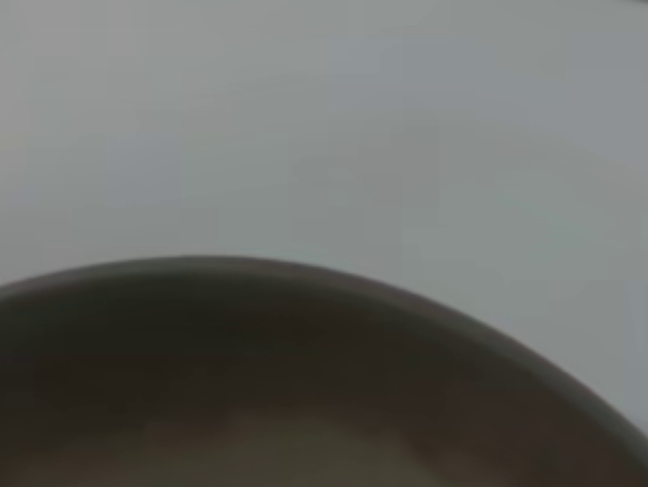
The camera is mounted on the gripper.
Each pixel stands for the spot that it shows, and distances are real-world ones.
How much distance lies between the point at x=95, y=201 and the point at x=348, y=237, point to point? Tell me briefly.

Around 6.9 cm.

Please report the distance between the lens and the point at x=387, y=143. Tell me briefly.

Depth: 37.0 cm.

Range to the point at x=543, y=246? Tell me briefly.

Roughly 34.1 cm from the viewpoint.

